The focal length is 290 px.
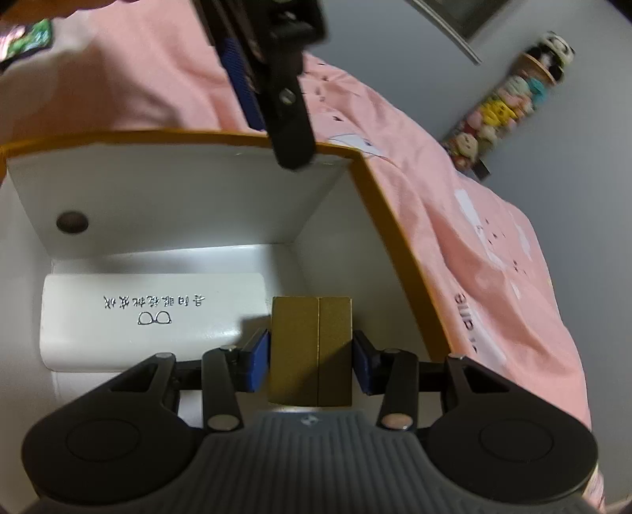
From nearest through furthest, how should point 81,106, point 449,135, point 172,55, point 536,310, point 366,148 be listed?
1. point 81,106
2. point 172,55
3. point 366,148
4. point 536,310
5. point 449,135

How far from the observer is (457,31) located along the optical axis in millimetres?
1110

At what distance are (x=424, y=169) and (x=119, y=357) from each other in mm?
424

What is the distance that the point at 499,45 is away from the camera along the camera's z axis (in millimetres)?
1097

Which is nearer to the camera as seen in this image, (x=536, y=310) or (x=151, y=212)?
(x=151, y=212)

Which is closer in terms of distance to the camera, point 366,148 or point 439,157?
point 366,148

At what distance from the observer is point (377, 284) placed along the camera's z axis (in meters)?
0.174

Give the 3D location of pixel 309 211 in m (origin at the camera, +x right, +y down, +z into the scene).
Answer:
(0.000, -0.040, 0.225)

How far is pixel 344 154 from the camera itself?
0.179 metres

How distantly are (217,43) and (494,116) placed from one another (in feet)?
6.322

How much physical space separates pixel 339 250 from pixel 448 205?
258mm

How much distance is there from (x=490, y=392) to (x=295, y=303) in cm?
9.0

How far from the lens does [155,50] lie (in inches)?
7.55

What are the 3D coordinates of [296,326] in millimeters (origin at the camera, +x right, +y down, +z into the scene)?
(-6, 28, 129)

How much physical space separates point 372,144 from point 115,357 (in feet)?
1.140

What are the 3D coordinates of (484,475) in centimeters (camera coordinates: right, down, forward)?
(3.1, 3.8, 3.5)

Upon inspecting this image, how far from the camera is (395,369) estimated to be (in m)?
0.083

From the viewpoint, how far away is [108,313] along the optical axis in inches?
5.85

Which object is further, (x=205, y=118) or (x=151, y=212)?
(x=205, y=118)

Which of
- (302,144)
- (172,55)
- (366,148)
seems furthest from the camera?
(366,148)

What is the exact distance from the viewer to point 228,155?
0.503 ft

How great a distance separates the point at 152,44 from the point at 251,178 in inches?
7.40

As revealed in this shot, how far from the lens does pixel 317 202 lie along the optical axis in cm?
21.6
